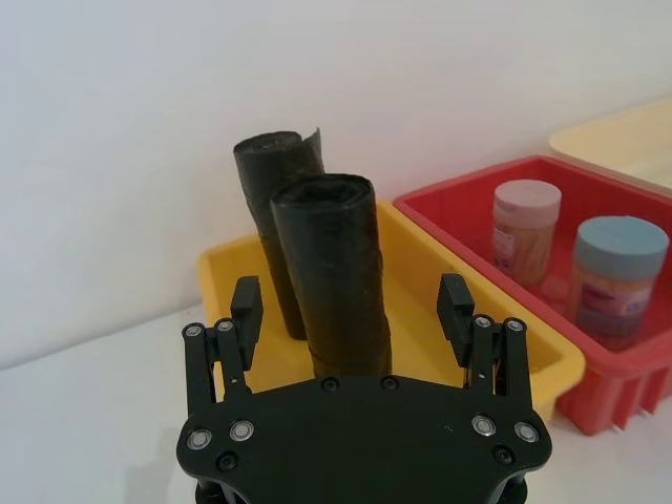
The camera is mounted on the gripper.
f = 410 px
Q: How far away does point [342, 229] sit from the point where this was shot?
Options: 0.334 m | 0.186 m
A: 0.186 m
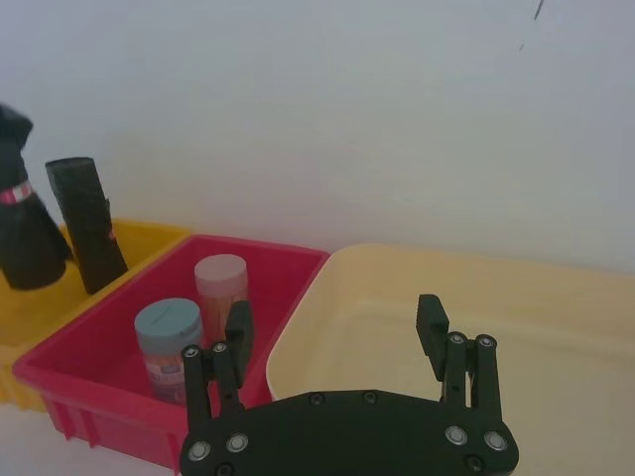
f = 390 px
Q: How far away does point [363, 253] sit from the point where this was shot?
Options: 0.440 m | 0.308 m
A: 0.440 m
